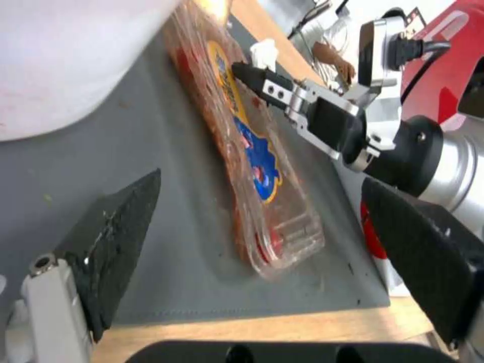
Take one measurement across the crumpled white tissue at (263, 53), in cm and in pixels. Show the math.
Physical size ≈ 4.5 cm
Opposite edges: (249, 51), (277, 56)
Apparent size = √((277 - 249)² + (56 - 51)²) = 28 px
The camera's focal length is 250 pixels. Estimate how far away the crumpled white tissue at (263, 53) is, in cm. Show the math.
Depth = focal length × physical size / apparent size = 250 × 4.5 / 28 = 40.2 cm
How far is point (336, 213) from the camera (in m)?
0.376
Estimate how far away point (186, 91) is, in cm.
24.0
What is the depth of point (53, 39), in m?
0.080
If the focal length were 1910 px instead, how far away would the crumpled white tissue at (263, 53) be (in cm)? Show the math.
Depth = focal length × physical size / apparent size = 1910 × 4.5 / 28 = 307.0 cm
